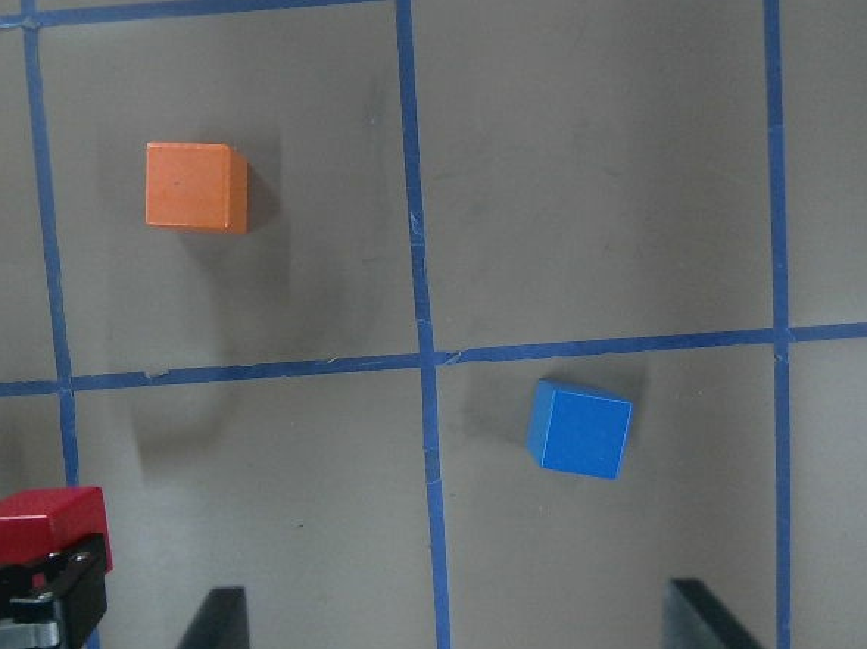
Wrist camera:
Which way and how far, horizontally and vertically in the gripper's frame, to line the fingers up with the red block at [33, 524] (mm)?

191 to the left and 45 down

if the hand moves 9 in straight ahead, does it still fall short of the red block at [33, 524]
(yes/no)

No

